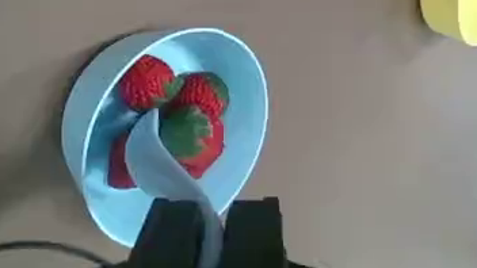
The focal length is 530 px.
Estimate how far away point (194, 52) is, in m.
0.305
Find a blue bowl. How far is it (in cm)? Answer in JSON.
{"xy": [243, 84], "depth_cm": 31.0}
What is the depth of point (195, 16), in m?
0.322
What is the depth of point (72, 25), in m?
0.264
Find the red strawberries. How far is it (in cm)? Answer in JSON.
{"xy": [148, 81], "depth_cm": 27.0}
